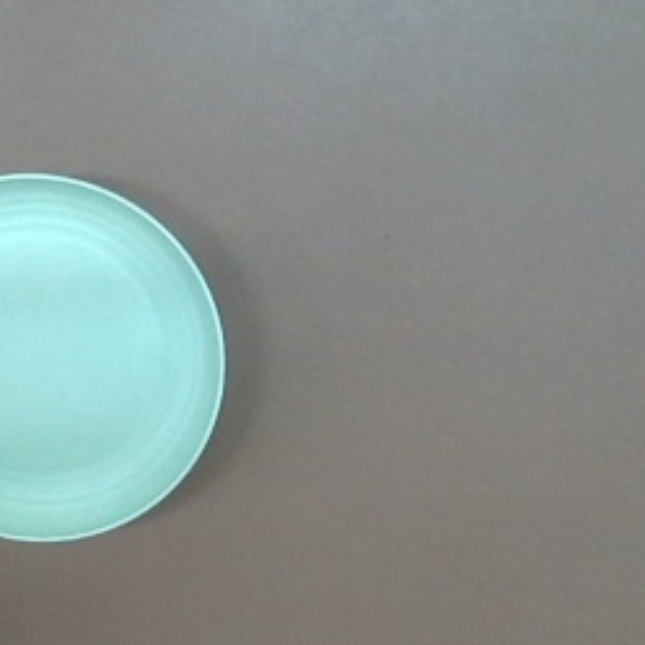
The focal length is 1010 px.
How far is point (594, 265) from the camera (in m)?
0.600
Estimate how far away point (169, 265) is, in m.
0.595
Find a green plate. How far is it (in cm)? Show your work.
Pixel: (34, 332)
Edges: (36, 174), (36, 540)
Span in the image = 540 - 174 = 366 px
Physical span: about 22.3 cm
Depth = focal length * physical span / span in the image = 1010 * 22.3 / 366 = 61.5 cm
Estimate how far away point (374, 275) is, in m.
0.606
